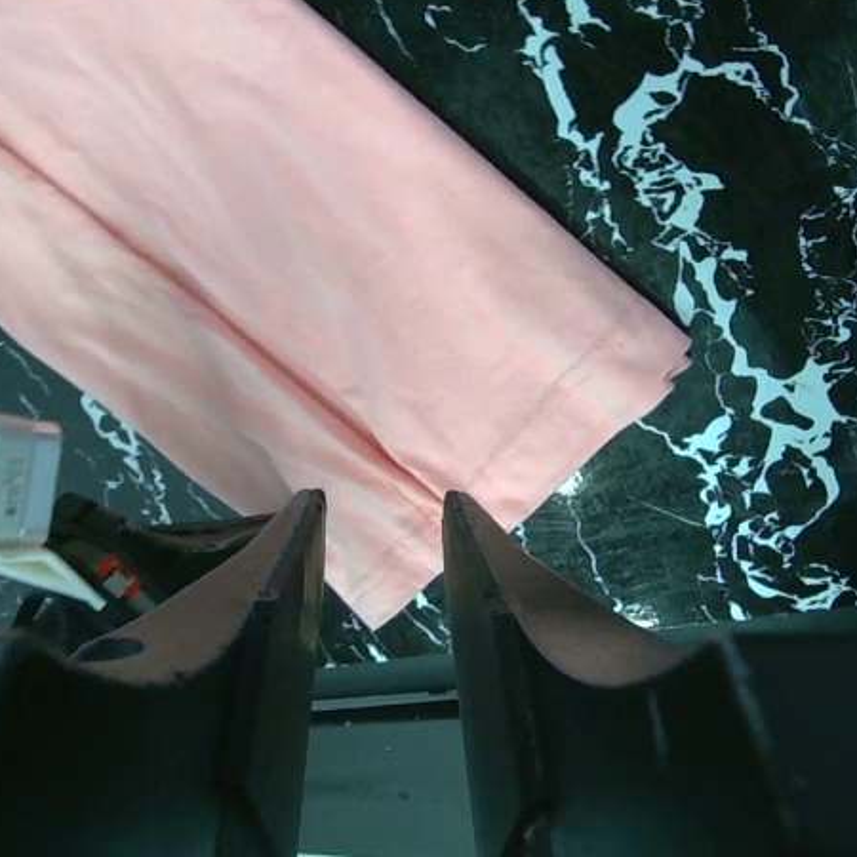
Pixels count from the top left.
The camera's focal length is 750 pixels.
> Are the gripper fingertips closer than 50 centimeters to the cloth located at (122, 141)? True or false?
True
